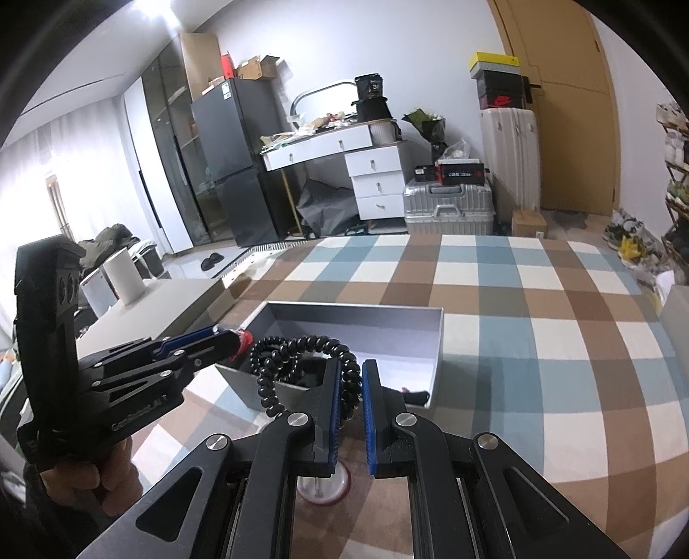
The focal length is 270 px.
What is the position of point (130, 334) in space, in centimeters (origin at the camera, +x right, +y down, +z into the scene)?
(-39.3, 6.4, 34.5)

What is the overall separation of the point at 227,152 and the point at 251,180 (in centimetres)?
33.2

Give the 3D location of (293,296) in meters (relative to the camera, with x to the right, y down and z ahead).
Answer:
(-0.092, -0.003, 0.412)

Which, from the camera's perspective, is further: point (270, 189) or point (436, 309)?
point (270, 189)

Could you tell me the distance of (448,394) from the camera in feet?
0.705

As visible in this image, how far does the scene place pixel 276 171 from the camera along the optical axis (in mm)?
1866

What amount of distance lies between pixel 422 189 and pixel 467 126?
2.626ft

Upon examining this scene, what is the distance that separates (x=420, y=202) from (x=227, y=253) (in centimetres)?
177.4

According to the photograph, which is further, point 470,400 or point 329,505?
point 470,400

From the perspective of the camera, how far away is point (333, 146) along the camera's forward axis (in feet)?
4.808

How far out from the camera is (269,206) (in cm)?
190.2

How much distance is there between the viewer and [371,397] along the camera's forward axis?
0.092m

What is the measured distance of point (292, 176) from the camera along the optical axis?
1.990 metres

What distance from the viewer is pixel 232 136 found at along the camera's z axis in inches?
61.95

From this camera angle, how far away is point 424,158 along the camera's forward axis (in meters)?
1.713

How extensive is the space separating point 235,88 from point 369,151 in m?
1.169

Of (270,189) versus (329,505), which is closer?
(329,505)

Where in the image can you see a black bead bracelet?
(302, 351)
